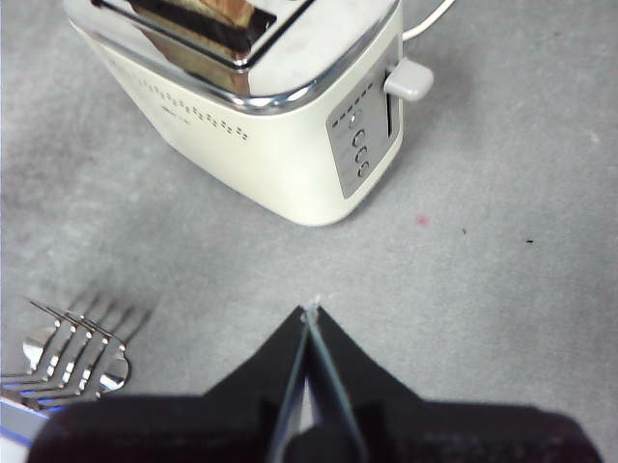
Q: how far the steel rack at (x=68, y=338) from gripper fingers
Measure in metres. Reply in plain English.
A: It measures 0.373 m.
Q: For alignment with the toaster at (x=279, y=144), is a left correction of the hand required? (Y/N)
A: Y
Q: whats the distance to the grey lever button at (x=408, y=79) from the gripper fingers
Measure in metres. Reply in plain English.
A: Around 0.222 m, I'd say.
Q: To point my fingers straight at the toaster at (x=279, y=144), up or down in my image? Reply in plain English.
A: Up, in its own frame.
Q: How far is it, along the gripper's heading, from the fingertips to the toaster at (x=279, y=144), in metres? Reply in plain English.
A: It's 0.169 m.
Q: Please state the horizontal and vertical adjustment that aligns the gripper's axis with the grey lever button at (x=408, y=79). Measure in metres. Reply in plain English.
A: Move 0.064 m right and 0.061 m up.
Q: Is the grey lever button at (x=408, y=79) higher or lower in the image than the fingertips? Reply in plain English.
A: The grey lever button at (x=408, y=79) is higher in the image.
